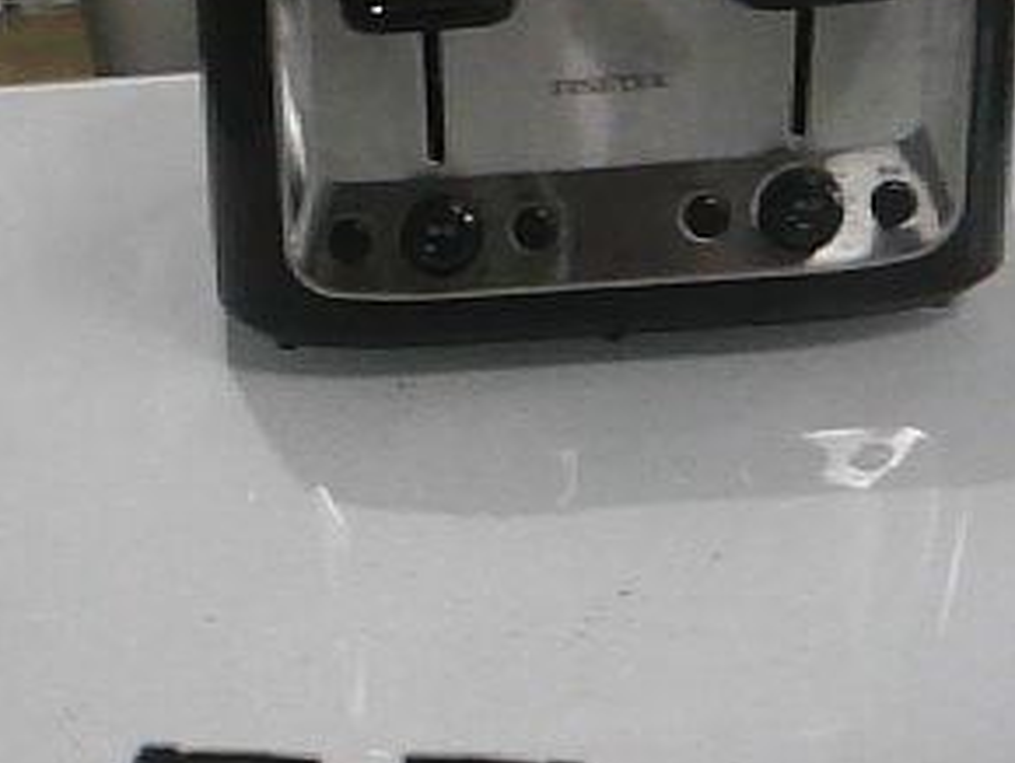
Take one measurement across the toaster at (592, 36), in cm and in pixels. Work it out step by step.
Real size ≈ 25.0 cm
Edges: (201, 36), (1013, 36)
Apparent size = 1013 - 201 = 812 px
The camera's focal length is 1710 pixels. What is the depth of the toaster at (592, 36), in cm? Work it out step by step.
Depth = focal length × real size / apparent size = 1710 × 25.0 / 812 = 52.6 cm
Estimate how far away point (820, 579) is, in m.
0.45
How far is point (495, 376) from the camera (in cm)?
56.8
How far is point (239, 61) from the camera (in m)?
0.54
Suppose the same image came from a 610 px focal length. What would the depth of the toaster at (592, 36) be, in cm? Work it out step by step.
Depth = focal length × real size / apparent size = 610 × 25.0 / 812 = 18.8 cm
